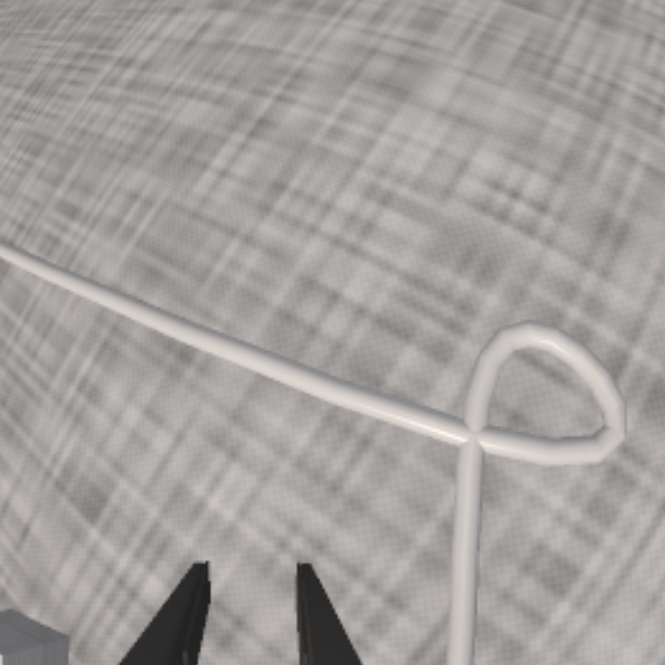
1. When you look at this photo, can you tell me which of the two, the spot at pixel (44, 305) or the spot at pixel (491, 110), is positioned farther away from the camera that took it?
the spot at pixel (44, 305)
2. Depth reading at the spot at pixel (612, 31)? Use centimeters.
12.8 centimeters
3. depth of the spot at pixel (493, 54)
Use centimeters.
13.5 centimeters
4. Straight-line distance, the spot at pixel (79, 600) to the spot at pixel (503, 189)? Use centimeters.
15.8 centimeters
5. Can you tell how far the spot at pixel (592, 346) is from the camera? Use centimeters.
10.7 centimeters
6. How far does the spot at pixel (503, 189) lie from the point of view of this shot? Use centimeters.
12.2 centimeters
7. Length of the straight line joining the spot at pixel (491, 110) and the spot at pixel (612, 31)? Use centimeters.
5.6 centimeters
